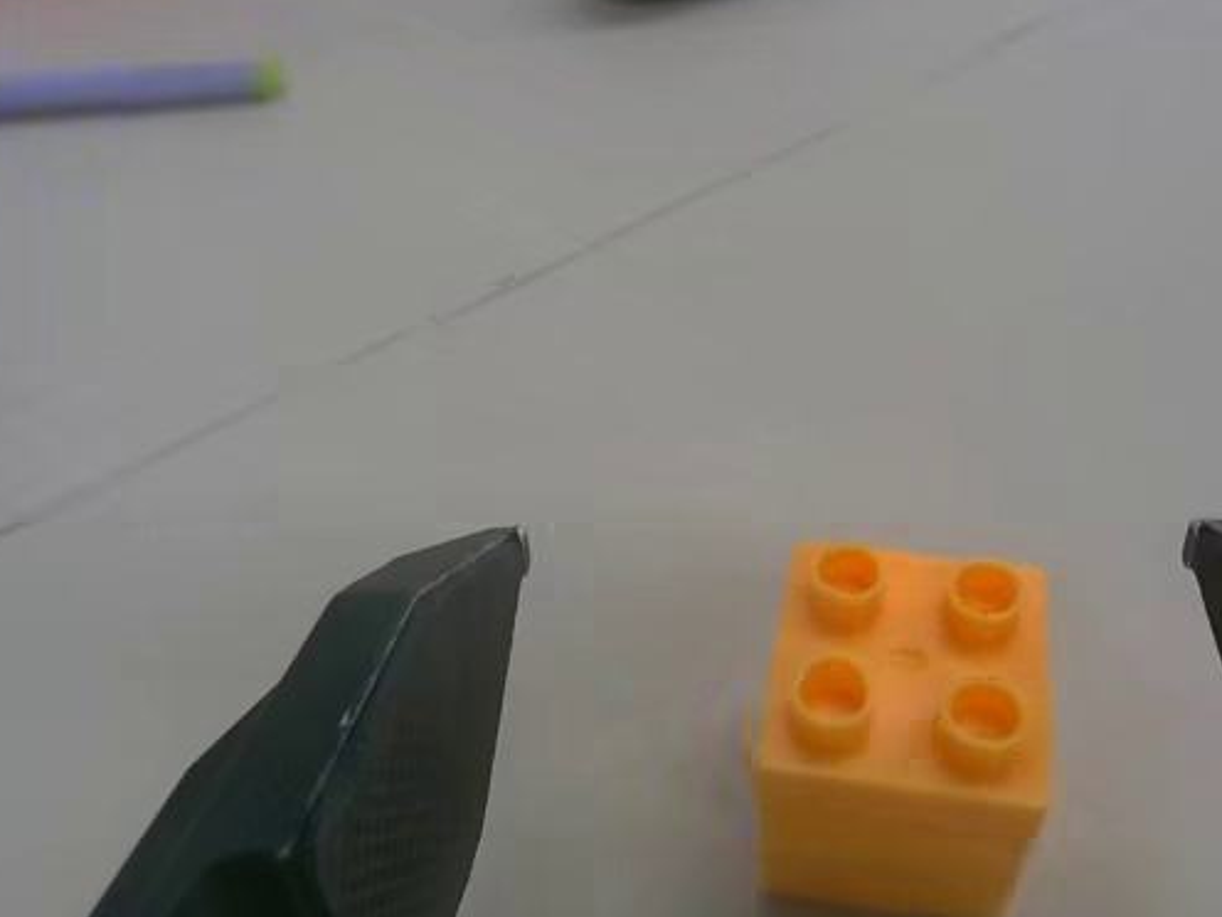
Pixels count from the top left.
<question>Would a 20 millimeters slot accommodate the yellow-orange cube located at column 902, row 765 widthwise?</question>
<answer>Nope</answer>
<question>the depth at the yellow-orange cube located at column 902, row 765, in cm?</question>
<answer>About 10.9 centimeters</answer>
